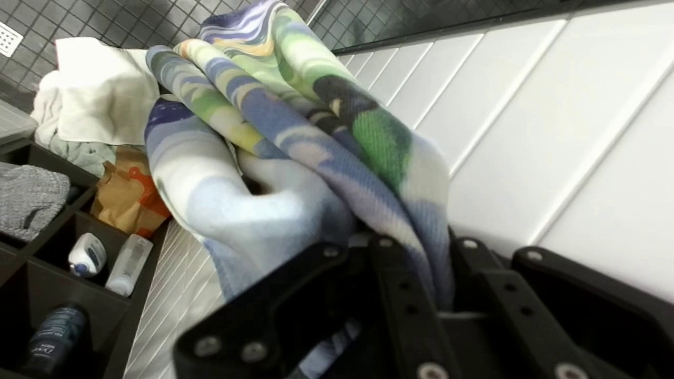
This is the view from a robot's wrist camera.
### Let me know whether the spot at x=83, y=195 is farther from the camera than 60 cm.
yep

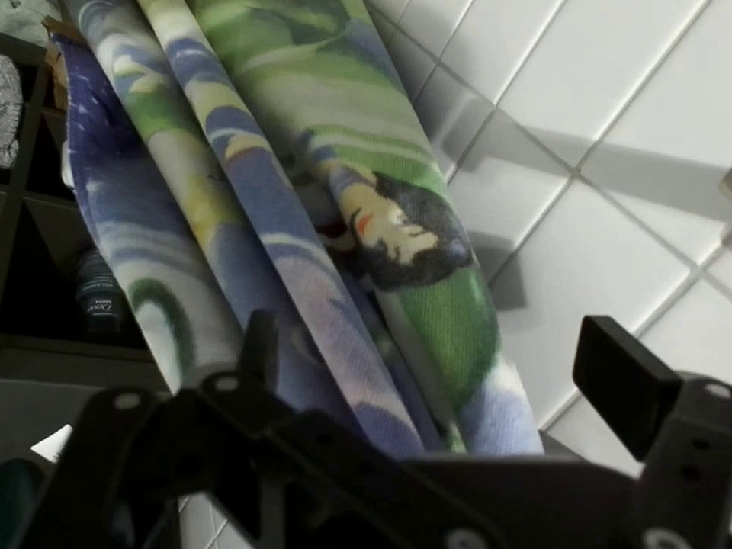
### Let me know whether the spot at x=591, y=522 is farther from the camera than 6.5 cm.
yep

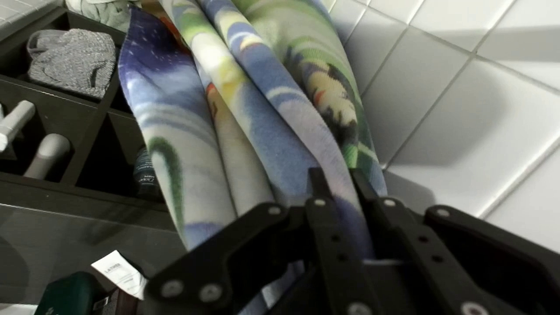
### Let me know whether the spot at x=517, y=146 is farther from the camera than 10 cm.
yep

